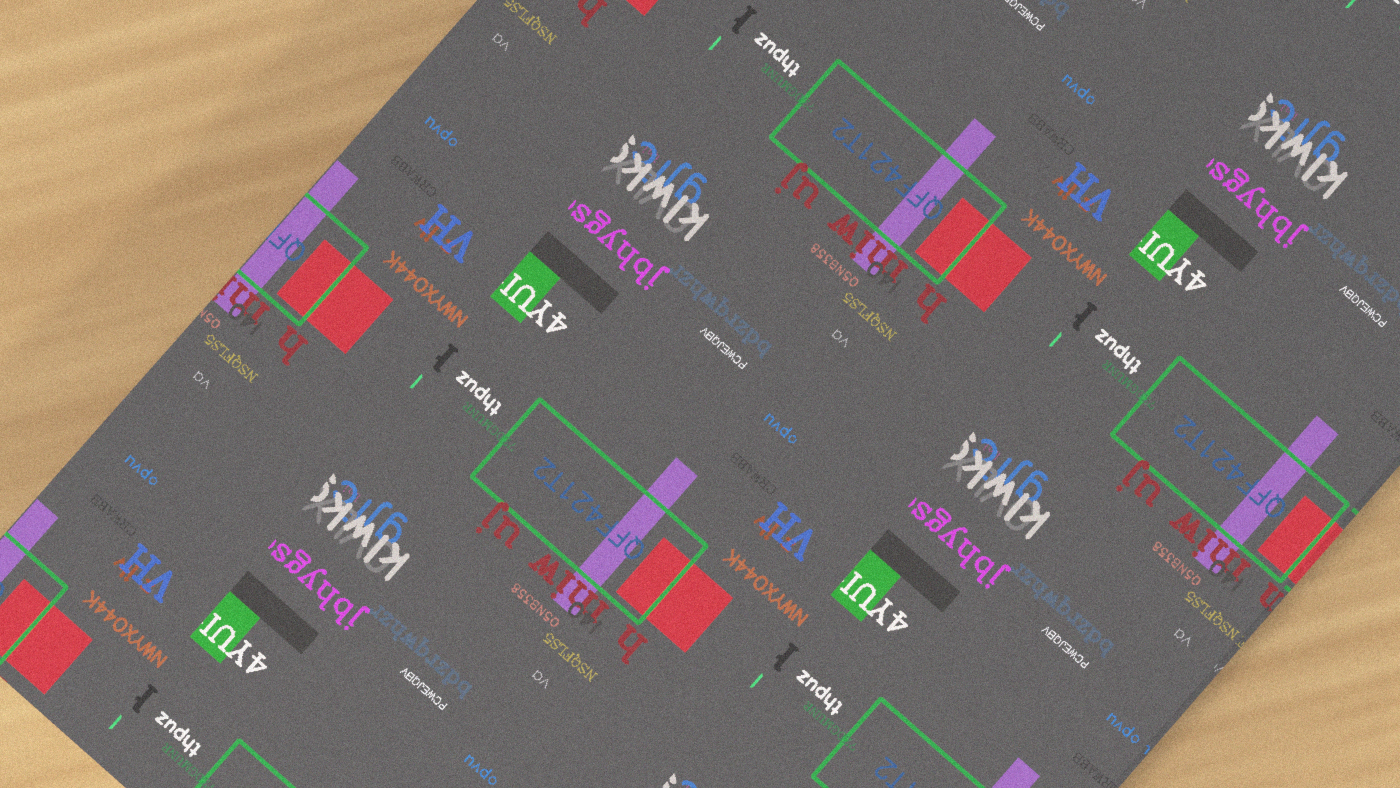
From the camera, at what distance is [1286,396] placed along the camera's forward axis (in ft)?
2.44

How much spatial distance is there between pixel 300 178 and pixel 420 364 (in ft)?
0.13

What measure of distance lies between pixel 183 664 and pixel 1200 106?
0.523ft

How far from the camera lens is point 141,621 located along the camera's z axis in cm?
74.4

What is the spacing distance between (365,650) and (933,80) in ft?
0.36

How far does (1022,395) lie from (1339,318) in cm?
4.5

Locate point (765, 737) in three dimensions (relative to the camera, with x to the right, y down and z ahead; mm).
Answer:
(9, 47, 742)

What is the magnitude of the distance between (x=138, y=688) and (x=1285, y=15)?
183mm

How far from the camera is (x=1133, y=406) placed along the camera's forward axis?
2.443 ft

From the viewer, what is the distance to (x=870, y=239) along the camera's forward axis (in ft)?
2.45

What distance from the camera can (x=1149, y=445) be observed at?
0.74m

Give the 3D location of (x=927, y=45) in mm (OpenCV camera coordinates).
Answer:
(31, -48, 748)

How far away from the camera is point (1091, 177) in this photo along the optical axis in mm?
747

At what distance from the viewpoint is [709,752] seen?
742 millimetres

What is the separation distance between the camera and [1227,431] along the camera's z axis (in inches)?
29.30

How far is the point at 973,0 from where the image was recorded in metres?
0.75

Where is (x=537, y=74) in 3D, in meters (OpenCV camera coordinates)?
(-0.022, -0.044, 0.749)

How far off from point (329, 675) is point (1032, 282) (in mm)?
110
